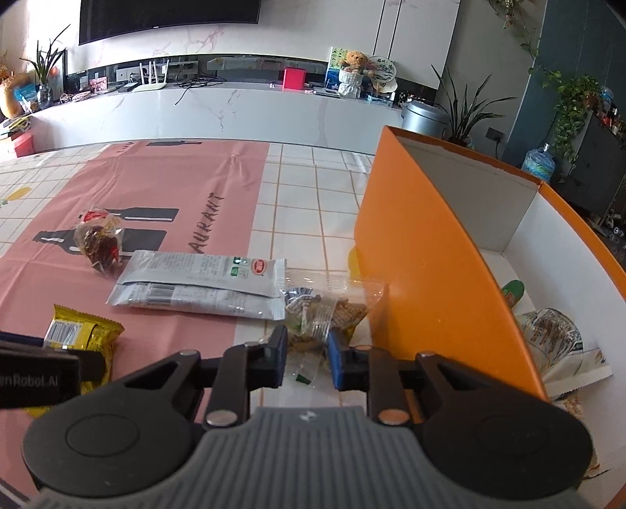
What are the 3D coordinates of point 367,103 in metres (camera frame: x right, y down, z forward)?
(0.331, -0.921, 1.480)

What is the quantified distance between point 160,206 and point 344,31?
67.71 inches

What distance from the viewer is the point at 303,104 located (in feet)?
4.747

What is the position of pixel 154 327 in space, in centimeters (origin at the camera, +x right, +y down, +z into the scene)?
(-11.1, 4.5, 18.6)

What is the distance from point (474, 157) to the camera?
24.5 cm

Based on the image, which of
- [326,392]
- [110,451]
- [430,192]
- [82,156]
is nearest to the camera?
[110,451]

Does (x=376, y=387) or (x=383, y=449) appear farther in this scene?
(x=376, y=387)

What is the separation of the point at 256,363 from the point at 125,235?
23.7 cm

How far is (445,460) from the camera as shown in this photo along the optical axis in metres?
0.041

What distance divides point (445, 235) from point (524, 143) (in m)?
2.619

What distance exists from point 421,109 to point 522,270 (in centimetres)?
134.9

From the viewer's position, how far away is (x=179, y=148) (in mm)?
410

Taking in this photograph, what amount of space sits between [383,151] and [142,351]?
0.239 meters

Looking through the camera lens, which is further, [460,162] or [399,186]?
[460,162]

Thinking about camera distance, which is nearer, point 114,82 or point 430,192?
point 430,192

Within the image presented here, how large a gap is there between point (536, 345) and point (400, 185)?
0.546ft

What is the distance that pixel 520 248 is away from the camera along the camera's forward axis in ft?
0.962

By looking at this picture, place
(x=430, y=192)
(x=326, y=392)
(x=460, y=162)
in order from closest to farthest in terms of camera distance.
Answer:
(x=430, y=192)
(x=326, y=392)
(x=460, y=162)

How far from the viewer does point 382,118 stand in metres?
1.520

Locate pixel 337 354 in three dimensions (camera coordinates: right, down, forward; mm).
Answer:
(10, 32, 99)

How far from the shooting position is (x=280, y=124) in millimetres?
1511

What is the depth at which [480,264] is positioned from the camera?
0.098 metres

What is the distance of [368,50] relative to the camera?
142.1cm
